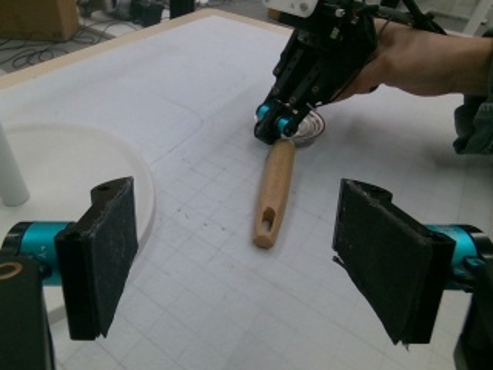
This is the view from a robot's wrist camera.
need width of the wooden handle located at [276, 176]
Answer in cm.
Probably around 2 cm.

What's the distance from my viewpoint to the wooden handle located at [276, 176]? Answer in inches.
Roughly 11 in.

